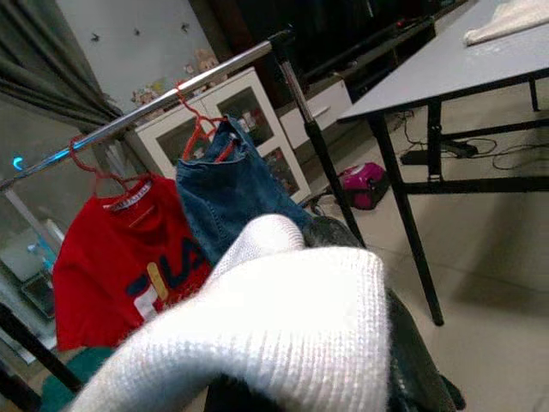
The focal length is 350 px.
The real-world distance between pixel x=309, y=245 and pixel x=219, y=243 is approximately 46.7 cm.
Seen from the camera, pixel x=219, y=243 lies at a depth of 54.4 cm.
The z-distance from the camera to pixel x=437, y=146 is 80.2 cm.
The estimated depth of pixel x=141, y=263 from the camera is 61.2 cm.
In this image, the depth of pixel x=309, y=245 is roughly 9.0 cm.
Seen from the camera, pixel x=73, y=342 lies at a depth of 52.2 cm.
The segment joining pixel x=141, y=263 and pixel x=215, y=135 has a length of 26.9 cm.
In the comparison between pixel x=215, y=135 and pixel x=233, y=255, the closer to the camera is pixel x=233, y=255.
